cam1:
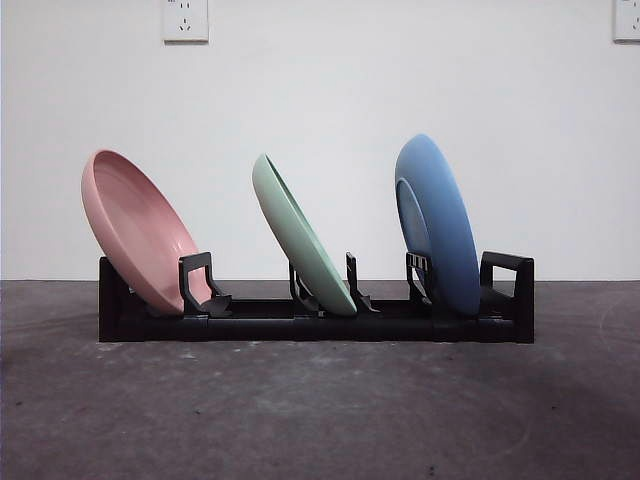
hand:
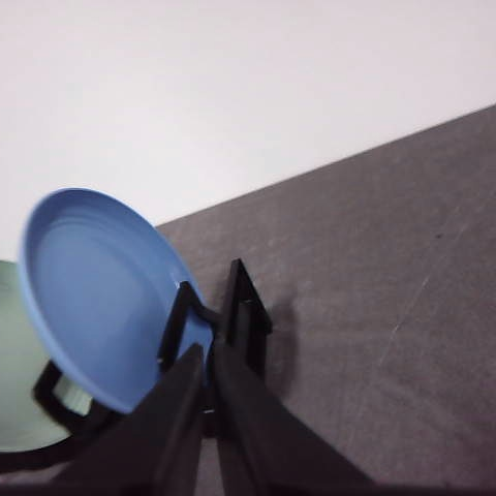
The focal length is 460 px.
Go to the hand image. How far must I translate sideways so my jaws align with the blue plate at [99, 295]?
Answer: 8.7 cm to the left, approximately.
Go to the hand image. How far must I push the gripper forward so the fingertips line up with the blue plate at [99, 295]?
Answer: Looks like 23.3 cm.
